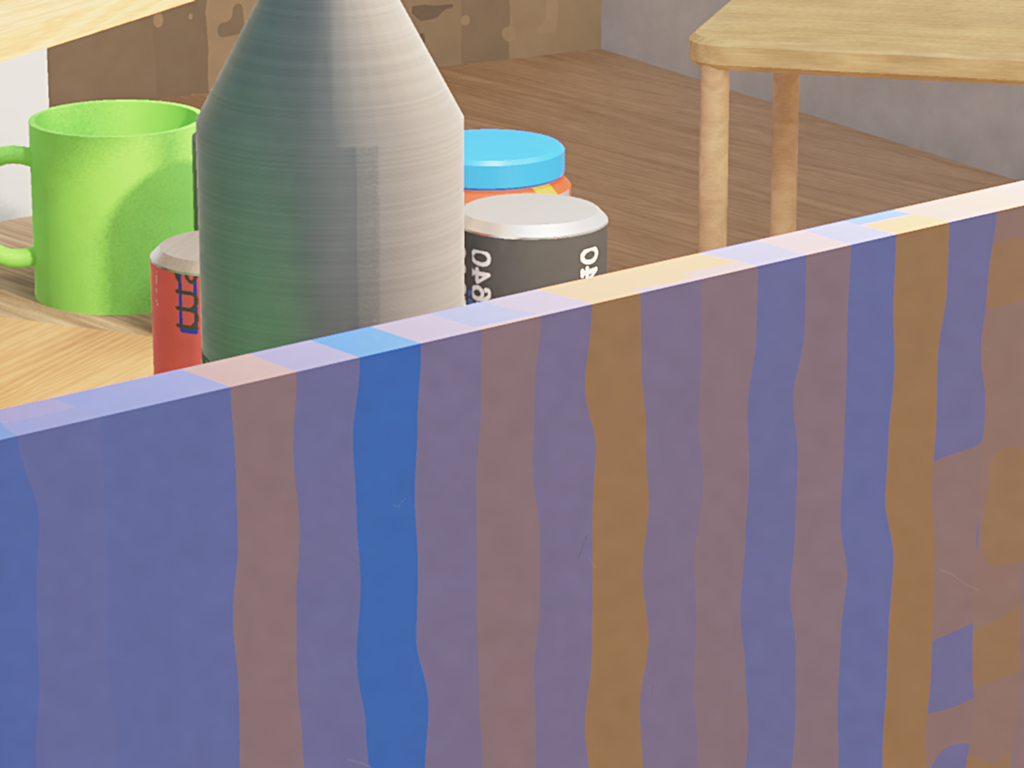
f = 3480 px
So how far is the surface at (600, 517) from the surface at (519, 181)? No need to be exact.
It's about 0.8 m.
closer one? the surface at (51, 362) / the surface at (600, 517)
It looks like the surface at (600, 517) is nearer.
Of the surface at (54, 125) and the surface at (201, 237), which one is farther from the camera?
That would be the surface at (54, 125).
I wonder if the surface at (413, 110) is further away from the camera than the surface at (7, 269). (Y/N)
N
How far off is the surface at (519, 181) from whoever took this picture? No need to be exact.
The surface at (519, 181) sits about 1.7 m away.
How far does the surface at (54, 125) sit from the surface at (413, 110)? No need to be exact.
roughly 0.8 m
